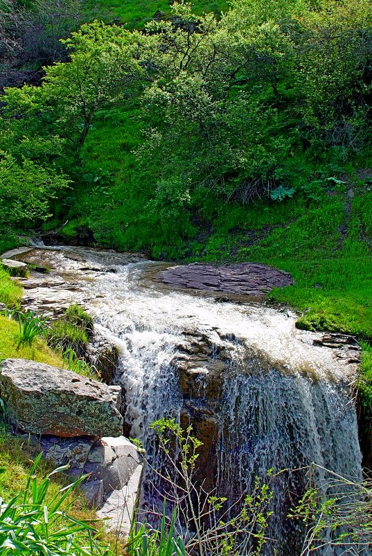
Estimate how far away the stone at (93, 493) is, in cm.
409.4
